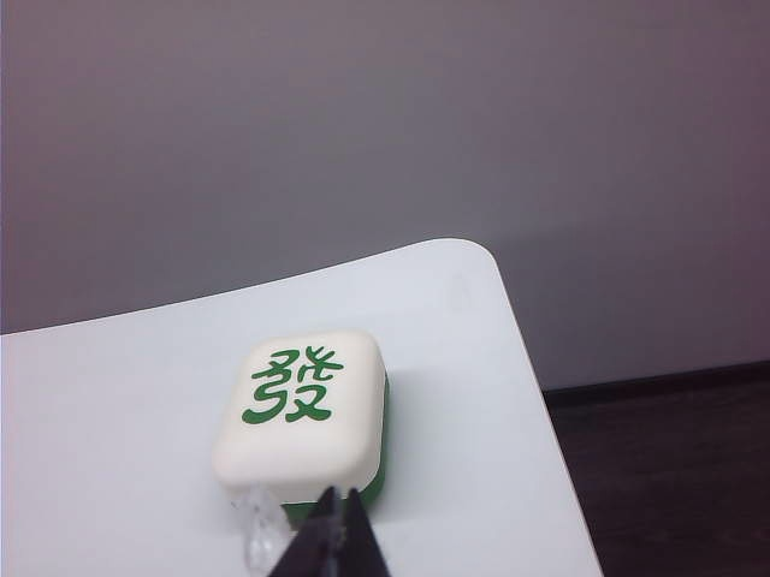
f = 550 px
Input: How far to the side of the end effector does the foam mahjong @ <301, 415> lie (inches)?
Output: 1.6 in left
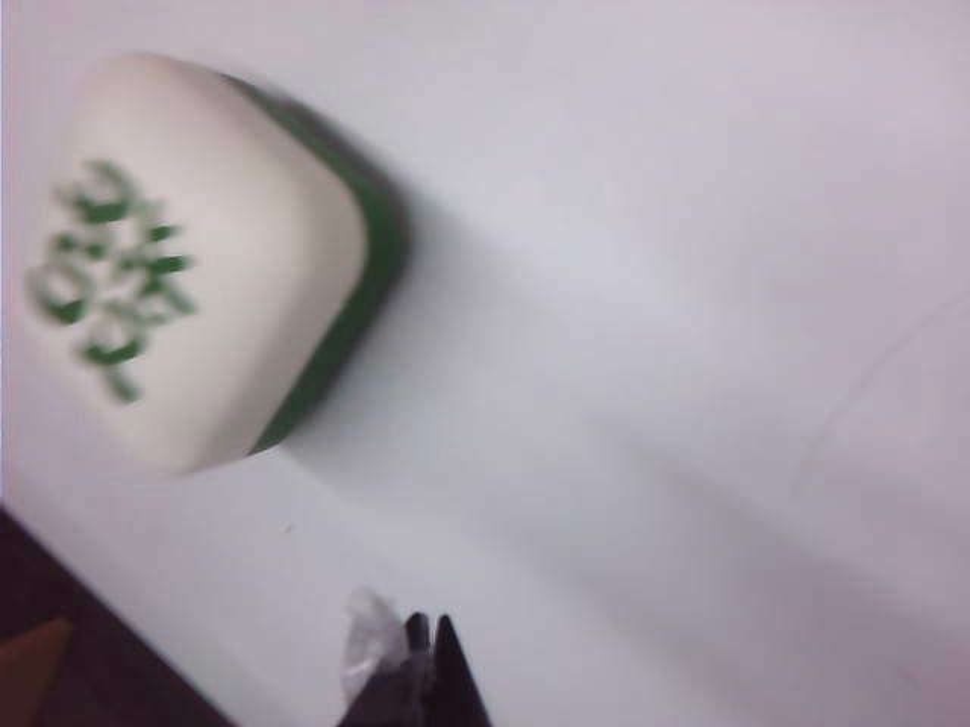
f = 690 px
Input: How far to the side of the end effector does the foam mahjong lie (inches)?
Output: 2.6 in left
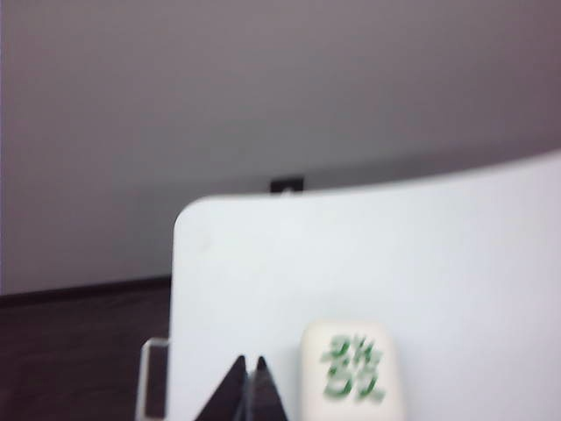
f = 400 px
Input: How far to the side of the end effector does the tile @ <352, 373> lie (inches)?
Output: 2.4 in right
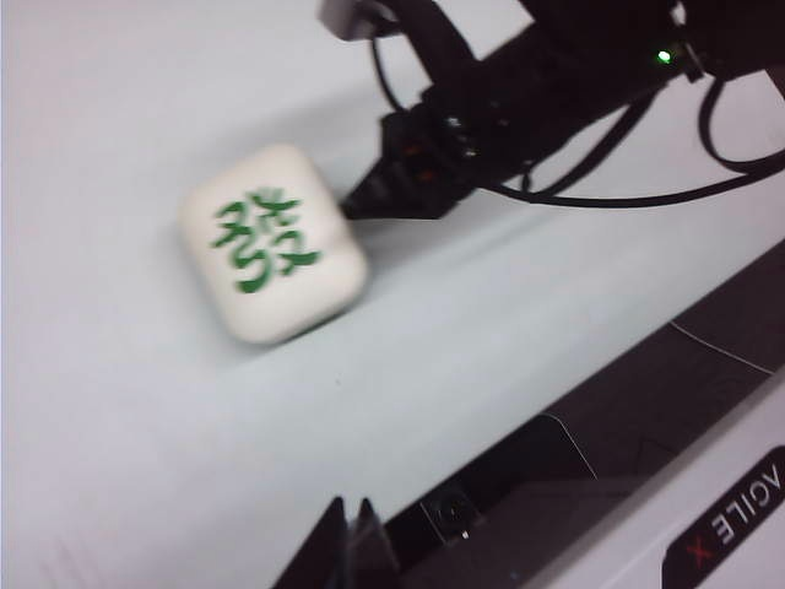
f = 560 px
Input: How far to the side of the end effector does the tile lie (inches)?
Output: 2.6 in left
